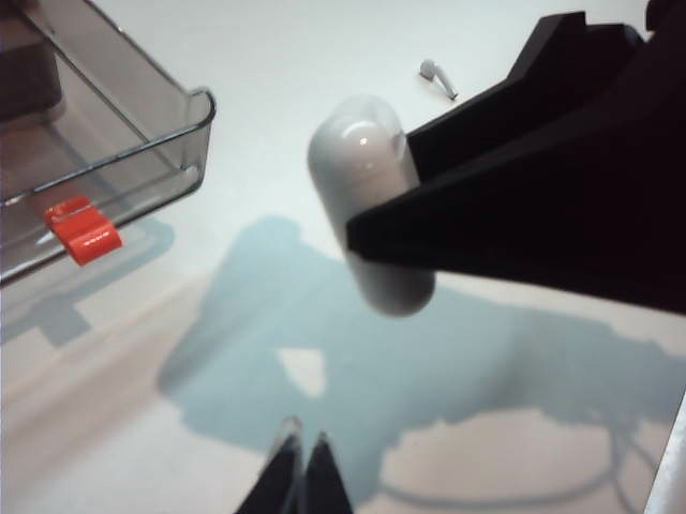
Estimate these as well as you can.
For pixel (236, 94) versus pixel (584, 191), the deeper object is pixel (236, 94).
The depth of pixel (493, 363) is 273 mm.
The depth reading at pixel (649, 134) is 82 mm.
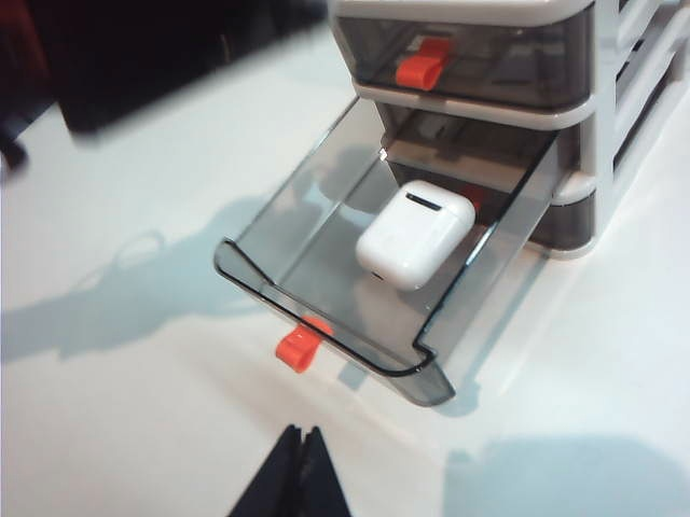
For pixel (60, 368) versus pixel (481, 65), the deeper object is pixel (60, 368).
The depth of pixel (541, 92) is 198 mm.
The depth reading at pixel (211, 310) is 359 mm.
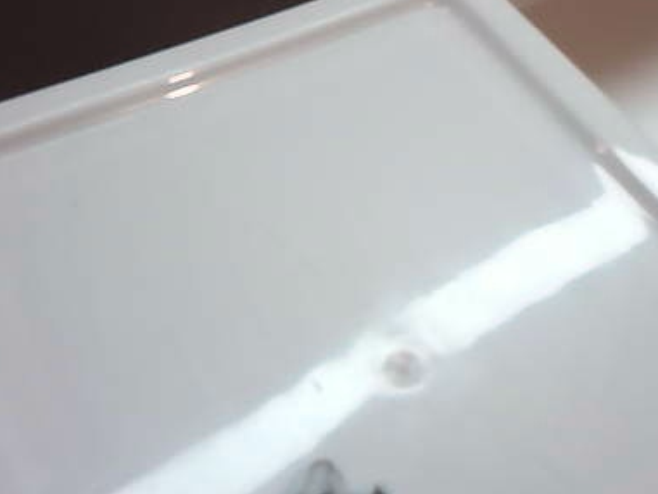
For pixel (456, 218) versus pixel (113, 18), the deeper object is pixel (113, 18).
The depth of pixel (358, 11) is 159 mm.
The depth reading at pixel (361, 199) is 132 mm.
